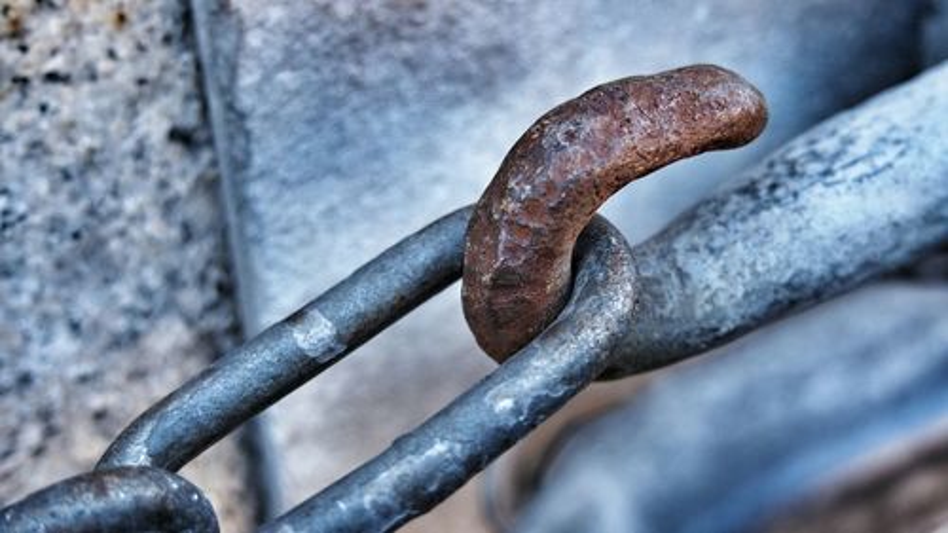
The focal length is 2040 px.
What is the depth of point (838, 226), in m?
0.24
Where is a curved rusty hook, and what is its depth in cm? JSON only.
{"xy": [583, 183], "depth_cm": 19.8}
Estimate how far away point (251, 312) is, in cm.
24.9
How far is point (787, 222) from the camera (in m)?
0.24
